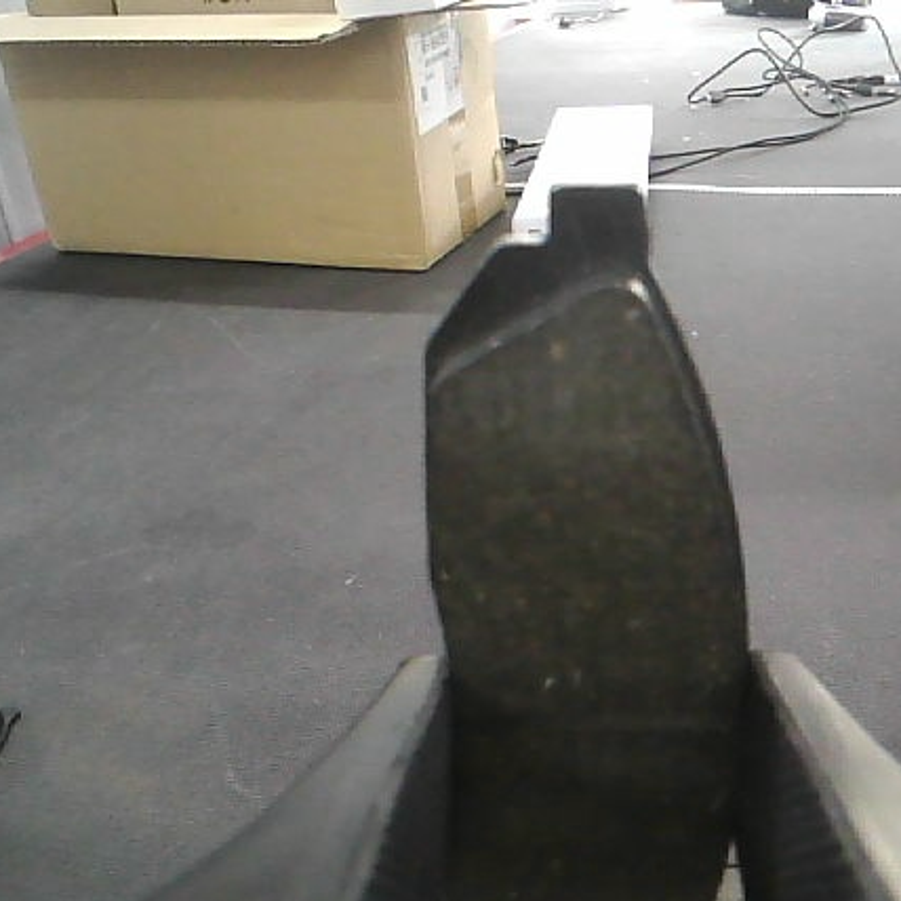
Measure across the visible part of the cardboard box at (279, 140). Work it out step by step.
Real size ~ 51.1 cm
Edges: (26, 142), (498, 140)
Apparent size = sqrt((498 - 26)**2 + (142 - 140)**2) = 472 px
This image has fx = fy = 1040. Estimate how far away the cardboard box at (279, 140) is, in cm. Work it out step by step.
Depth = focal length * real size / apparent size = 1040 * 51.1 / 472 = 112.6 cm
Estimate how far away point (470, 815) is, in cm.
11.9
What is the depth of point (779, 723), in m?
0.106
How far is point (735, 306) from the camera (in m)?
0.982
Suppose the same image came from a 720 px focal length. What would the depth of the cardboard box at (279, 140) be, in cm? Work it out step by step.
Depth = focal length * real size / apparent size = 720 * 51.1 / 472 = 77.9 cm
